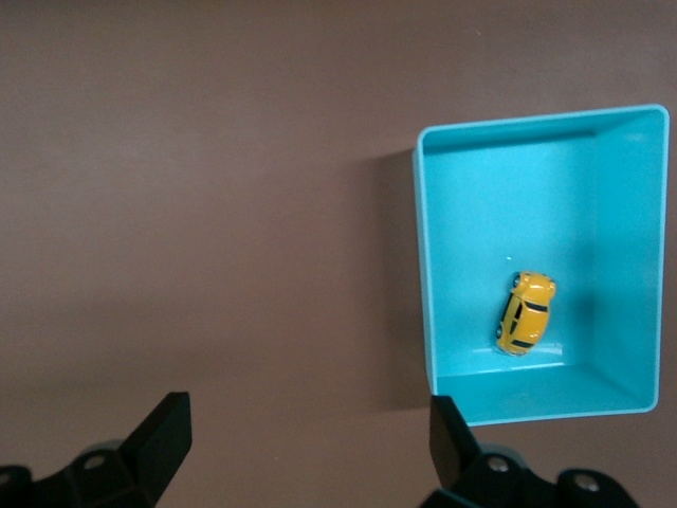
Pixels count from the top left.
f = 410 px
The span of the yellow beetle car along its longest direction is 10.6 centimetres.
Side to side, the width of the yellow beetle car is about 5.1 centimetres.
